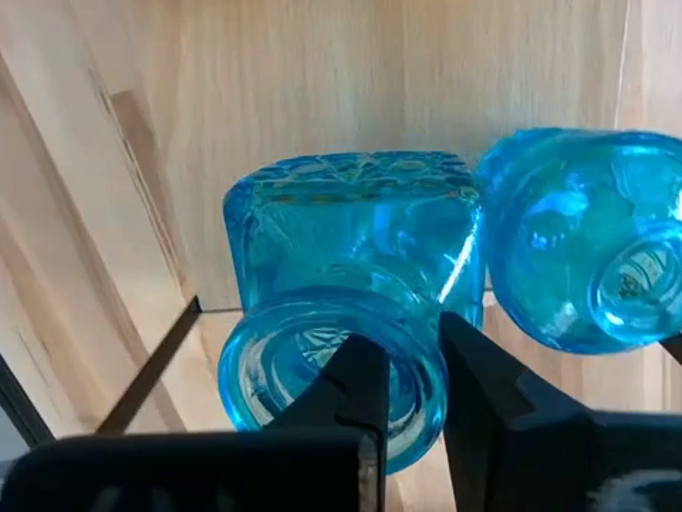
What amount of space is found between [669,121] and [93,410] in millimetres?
398

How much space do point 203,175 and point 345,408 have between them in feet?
0.71

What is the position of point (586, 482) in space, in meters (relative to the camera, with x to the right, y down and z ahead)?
(0.023, 0.021, 0.042)

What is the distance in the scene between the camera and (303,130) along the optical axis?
242 mm

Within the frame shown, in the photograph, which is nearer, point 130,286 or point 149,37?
point 149,37

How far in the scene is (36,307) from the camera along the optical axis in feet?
0.97

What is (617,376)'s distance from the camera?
29.2 centimetres

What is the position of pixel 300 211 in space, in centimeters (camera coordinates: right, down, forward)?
(-0.9, -1.0, 10.9)

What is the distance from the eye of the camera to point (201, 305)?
0.946ft

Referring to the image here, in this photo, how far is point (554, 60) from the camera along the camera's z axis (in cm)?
22.2

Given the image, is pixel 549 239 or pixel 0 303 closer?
pixel 549 239

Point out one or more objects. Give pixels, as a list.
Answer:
- square cyan vase [341, 285]

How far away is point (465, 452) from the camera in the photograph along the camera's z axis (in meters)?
0.08

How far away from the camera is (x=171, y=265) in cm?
27.9

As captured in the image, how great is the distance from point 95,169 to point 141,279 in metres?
0.07

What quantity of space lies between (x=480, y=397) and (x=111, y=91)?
24.5 cm

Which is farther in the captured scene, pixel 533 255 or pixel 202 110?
pixel 202 110

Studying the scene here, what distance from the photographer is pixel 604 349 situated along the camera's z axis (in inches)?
4.99
